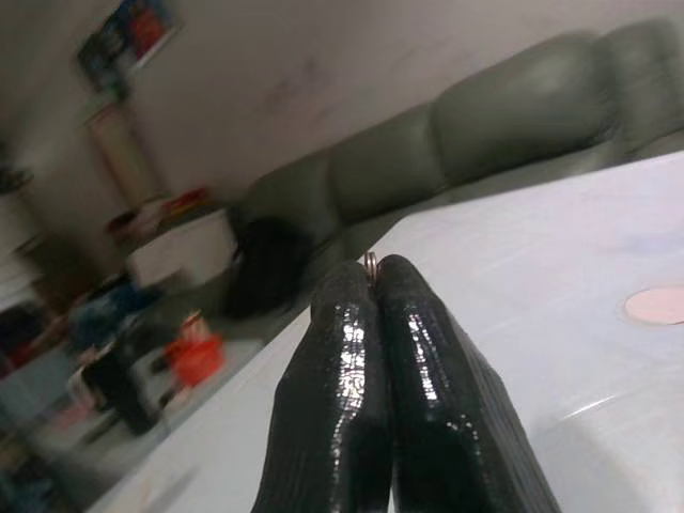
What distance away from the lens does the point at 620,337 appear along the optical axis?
281 mm

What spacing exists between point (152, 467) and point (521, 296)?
0.352 metres

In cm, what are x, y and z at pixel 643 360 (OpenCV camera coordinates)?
(18.1, 6.7, 25.4)

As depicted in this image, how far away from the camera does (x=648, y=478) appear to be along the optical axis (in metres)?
0.190

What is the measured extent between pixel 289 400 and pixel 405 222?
723 mm

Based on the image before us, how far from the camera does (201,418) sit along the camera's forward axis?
1.357ft

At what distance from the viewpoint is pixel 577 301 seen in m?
0.339

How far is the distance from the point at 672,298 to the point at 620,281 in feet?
0.155

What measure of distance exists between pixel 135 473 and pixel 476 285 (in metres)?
0.358

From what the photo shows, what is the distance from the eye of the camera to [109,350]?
1042mm

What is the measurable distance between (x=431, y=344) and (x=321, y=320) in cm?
1.8

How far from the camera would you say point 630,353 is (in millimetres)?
265

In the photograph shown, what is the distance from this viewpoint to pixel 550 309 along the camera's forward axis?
0.345 meters

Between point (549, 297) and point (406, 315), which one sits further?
point (549, 297)

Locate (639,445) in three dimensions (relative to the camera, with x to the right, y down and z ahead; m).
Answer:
(0.145, 0.095, 0.206)

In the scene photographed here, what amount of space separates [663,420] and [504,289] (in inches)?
7.93

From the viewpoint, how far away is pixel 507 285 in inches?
16.28

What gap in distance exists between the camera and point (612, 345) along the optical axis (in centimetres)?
27.7

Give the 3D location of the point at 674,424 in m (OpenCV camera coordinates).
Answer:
(0.164, 0.086, 0.209)
